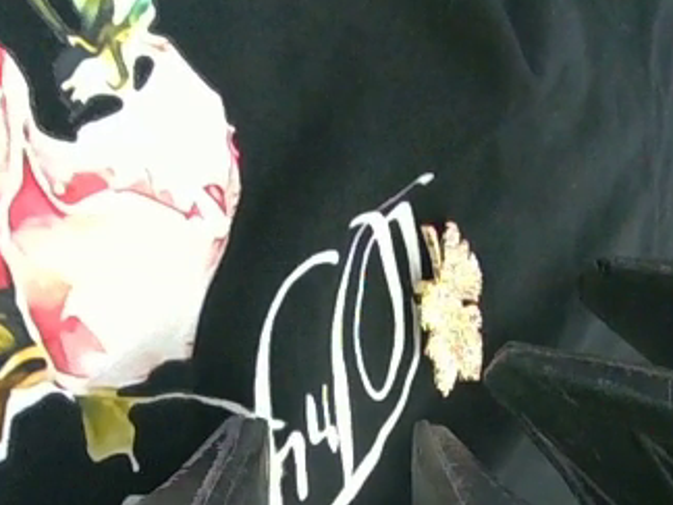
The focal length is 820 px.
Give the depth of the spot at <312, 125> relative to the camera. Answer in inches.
6.0 inches

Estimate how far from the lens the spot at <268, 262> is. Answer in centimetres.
14.8 centimetres

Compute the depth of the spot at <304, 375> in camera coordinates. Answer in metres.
0.161 metres

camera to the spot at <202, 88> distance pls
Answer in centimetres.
13.5 centimetres

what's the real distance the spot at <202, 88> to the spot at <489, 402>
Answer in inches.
4.7 inches

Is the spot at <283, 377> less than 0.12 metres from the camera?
no

